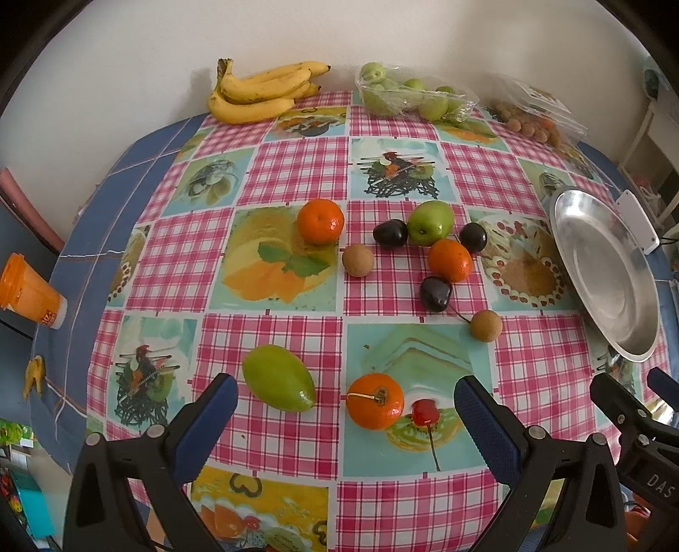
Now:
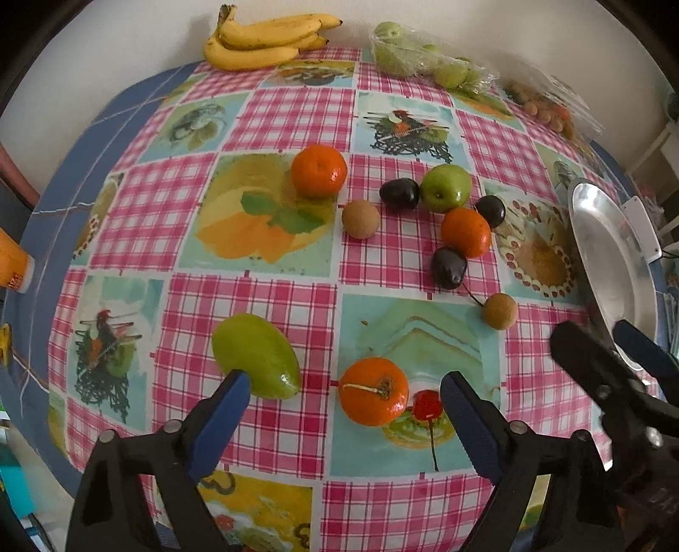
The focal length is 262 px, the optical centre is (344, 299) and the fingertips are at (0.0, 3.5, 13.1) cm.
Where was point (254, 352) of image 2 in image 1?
[276, 375]
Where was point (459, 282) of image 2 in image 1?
[445, 305]
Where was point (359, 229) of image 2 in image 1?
[356, 269]
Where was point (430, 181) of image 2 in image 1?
[414, 220]
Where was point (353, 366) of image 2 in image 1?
[356, 381]
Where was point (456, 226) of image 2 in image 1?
[438, 257]
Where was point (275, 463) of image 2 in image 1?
[296, 468]
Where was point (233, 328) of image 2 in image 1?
[258, 356]
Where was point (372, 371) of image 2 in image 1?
[371, 384]
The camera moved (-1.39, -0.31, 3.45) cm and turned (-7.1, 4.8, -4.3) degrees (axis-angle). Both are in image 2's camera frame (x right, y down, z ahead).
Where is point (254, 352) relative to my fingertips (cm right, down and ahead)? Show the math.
In image 1: (276, 375)
Lens distortion: small
Without the rotation = (276, 375) rotated by (7.1, -4.8, 4.3) degrees = (250, 336)
Shift in y = 336 - 352 = -16 px
Pixels from centre = 336 - 299 = 37 px
Depth = (focal length * move down - pixels from centre * move ahead) / shift = (262 * (-0.31) - 37 * 3.45) / (-16) = (-81.22 - 127.65) / (-16) = -208.87 / (-16) = 13.1 cm
Right of the camera ≈ -4.8 cm
Down from the camera ≈ 2.8 cm
From the fingertips = (right, down, depth) - fingertips = (-4.8, 2.8, 13.1) - (0.0, 3.5, 13.1) = (-4.8, -0.7, 0.0) cm
Would the fingertips close on that exact spot? maybe
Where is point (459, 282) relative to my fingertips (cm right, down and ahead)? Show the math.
In image 1: (445, 305)
Lens distortion: small
Without the rotation = (445, 305) rotated by (7.1, -4.8, 4.3) degrees = (421, 279)
Shift in x = 421 - 459 = -38 px
Pixels from centre = 421 - 344 = 77 px
Depth = (focal length * move right - pixels from centre * move ahead) / shift = (262 * (-1.39) - 77 * 3.45) / (-38) = (-364.18 - 265.65) / (-38) = -629.83 / (-38) = 16.6 cm
Right of the camera ≈ 7.8 cm
Down from the camera ≈ -1.1 cm
From the fingertips = (right, down, depth) - fingertips = (7.8, -1.1, 16.6) - (0.0, 3.5, 13.1) = (7.8, -4.6, 3.5) cm
Would the fingertips close on that exact spot? no
